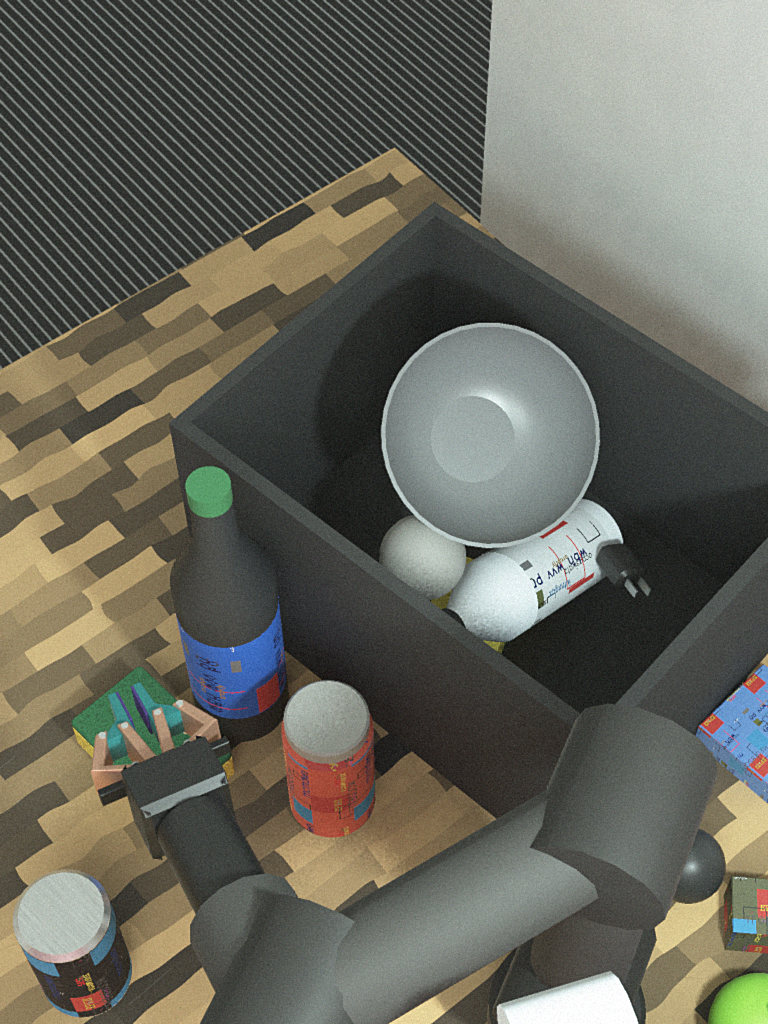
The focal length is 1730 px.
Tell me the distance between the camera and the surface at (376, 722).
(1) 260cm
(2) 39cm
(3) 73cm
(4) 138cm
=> (4)
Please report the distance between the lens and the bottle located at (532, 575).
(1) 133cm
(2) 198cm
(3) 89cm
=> (1)
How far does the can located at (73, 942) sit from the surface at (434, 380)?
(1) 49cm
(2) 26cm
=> (1)
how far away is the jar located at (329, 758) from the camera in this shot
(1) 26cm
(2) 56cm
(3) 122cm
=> (3)
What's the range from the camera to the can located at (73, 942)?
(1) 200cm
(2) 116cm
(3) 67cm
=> (2)
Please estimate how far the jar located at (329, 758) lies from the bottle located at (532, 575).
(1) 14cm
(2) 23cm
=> (2)
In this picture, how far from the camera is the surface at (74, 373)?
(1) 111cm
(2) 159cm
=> (2)
